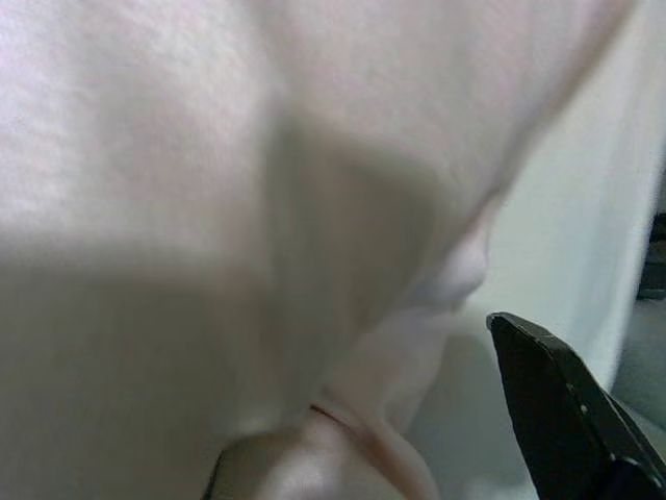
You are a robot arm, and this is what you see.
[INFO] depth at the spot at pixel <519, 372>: 0.094m
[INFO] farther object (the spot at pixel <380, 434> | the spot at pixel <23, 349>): the spot at pixel <380, 434>
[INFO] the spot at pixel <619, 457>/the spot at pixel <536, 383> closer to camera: the spot at pixel <619, 457>
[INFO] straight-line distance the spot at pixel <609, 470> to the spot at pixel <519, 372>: 0.029m
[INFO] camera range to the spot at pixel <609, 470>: 0.066m
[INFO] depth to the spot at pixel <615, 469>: 0.065m
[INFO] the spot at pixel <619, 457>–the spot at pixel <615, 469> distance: 0.002m
